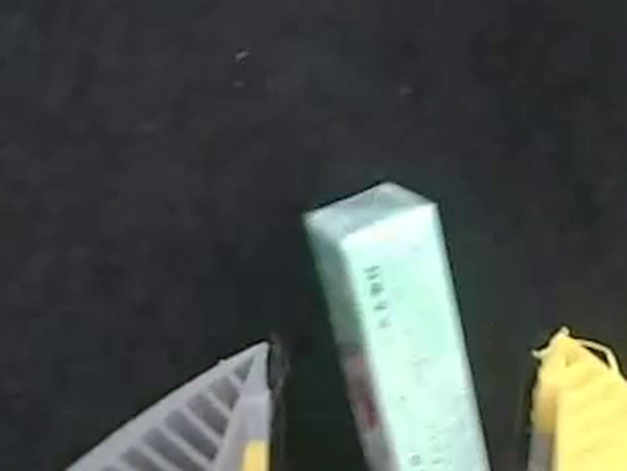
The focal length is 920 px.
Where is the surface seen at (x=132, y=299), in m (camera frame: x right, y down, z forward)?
(-0.030, 0.011, 0.155)

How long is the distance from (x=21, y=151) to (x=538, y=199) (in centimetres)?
9.8

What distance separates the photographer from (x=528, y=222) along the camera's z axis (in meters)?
0.183

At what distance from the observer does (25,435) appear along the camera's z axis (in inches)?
6.08

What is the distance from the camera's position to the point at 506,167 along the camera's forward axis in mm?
177

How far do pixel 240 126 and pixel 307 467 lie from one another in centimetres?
6.7

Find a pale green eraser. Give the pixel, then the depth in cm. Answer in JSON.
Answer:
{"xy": [402, 362], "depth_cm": 15.5}

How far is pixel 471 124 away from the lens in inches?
6.75

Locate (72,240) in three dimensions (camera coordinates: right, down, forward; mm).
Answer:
(-38, 1, 148)

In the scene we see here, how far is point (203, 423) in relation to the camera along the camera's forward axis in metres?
0.111

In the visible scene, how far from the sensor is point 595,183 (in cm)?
18.7

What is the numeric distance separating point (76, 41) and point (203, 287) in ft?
0.151

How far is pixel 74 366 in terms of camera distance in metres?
0.154

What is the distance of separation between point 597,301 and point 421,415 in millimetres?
58

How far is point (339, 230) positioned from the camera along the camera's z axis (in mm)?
151
